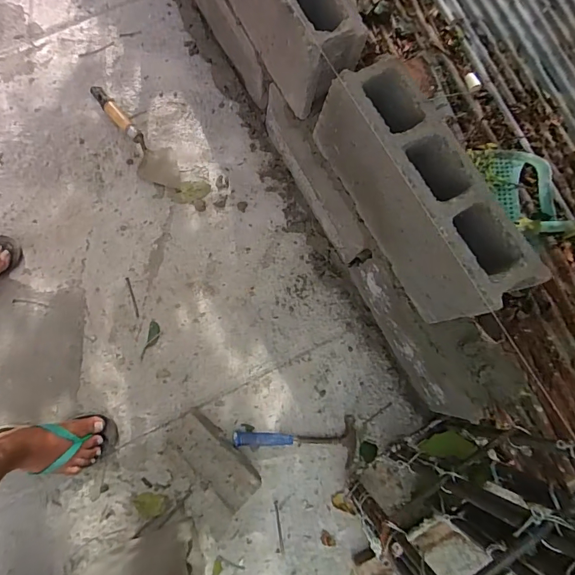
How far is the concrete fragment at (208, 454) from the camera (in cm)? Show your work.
Edge pixels: (178, 420), (250, 497)
Real span ≈ 21.8 cm
Span in the image = √((250 - 178)² + (497 - 420)²) = 105 px
Focal length ≈ 400 px
Distance from the camera = focal length × real span / span in the image = 400 × 21.8 / 105 = 83.0 cm
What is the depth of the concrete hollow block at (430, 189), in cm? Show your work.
Edge pixels: (339, 75), (496, 311)
Real span ≈ 44.5 cm
Span in the image = √((496 - 339)² + (311 - 75)²) = 283 px
Distance from the camera = focal length × real span / span in the image = 400 × 44.5 / 283 = 62.9 cm
